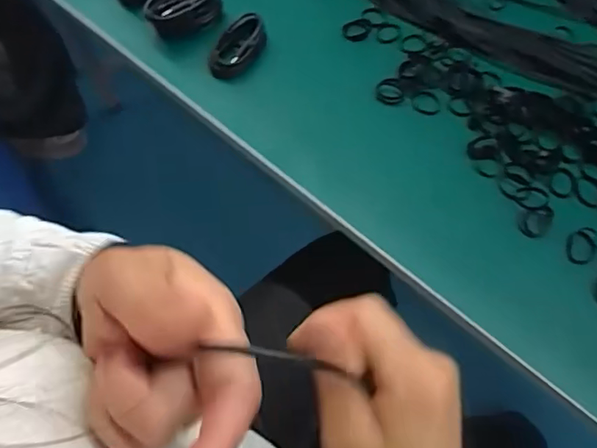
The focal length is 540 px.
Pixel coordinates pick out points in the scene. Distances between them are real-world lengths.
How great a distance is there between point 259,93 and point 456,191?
8.72 inches

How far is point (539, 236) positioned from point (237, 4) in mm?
406

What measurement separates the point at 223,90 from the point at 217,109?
23 mm

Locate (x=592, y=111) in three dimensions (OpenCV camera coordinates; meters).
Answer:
(0.274, -0.105, 0.485)

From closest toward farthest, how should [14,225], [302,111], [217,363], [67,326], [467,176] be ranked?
[217,363] → [67,326] → [14,225] → [467,176] → [302,111]

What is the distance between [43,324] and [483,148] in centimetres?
37.1

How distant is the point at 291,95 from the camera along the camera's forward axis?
0.54 metres

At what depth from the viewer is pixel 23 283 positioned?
0.947ft

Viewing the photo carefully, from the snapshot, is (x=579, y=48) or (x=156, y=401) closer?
(x=156, y=401)

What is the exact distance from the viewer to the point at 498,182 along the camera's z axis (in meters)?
0.46

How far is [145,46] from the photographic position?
1.816 feet

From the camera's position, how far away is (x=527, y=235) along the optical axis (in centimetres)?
44.0

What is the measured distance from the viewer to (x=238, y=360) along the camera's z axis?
0.651 feet

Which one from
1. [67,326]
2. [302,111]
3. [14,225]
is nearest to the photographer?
[67,326]

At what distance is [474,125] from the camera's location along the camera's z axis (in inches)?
19.12

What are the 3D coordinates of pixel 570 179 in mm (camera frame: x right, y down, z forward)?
(236, -39, 455)

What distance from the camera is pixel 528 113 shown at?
484 mm

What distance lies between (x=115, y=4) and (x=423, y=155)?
15.14 inches

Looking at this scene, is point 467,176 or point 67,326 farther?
point 467,176

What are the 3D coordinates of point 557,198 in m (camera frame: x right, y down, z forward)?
(0.220, -0.022, 0.446)

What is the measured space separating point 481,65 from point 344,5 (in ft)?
0.52

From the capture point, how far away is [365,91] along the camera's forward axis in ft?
1.69
